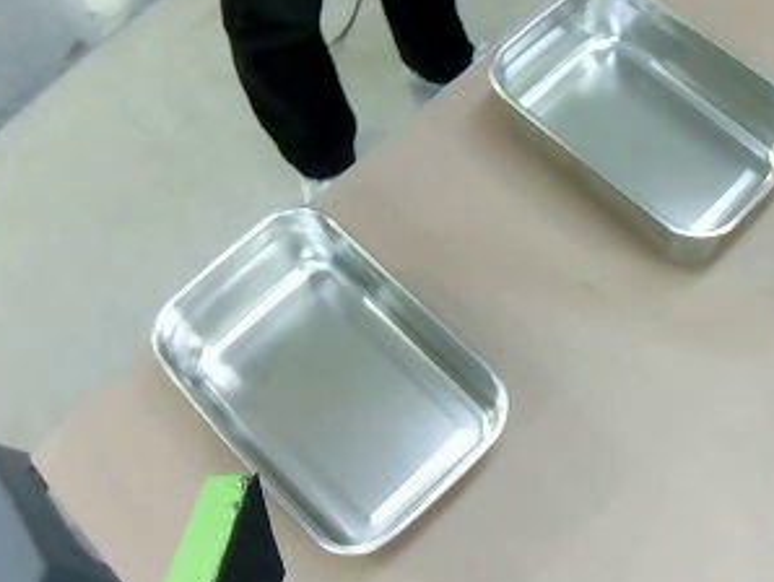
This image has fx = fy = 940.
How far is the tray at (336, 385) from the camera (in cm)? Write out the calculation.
Physical span ≈ 12.9 cm
Edges: (244, 460), (409, 295)
Span in pixels = √((409 - 244)² + (460 - 295)²) = 233 px
Distance = focal length · physical span / span in pixels = 940 · 12.9 / 233 = 52.0 cm
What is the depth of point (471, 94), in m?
0.631
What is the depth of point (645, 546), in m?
0.495
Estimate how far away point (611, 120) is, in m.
0.609
